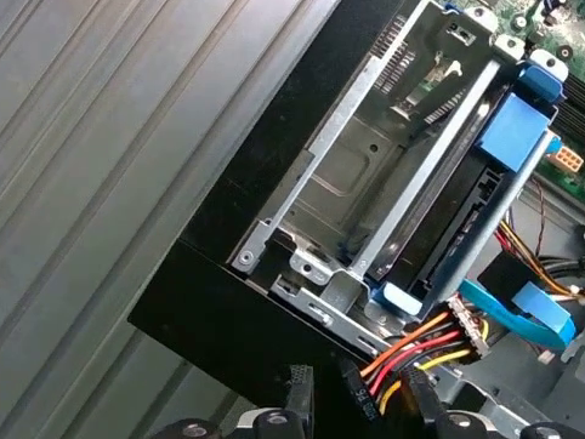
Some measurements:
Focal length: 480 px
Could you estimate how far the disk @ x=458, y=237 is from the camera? 193 mm.
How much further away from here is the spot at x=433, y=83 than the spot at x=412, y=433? 171 mm.
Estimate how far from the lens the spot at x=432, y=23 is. 203 mm.
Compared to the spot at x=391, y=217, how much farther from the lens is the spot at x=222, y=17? 156 mm.
